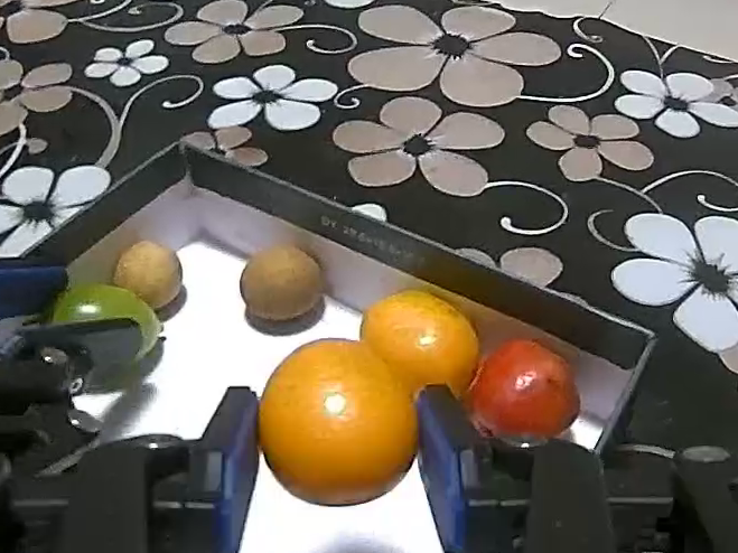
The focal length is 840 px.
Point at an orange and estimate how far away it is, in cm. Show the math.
Pixel: (334, 415)
Edge pixels: (338, 340), (338, 504)
Size in the image = 504 − 340 = 164 px
True size ≈ 2.8 cm
Depth = focal length × true size ÷ size in the image = 840 × 2.8 ÷ 164 = 14.3 cm
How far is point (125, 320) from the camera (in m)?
0.23
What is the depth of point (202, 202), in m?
0.29
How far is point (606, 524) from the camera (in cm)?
7.5
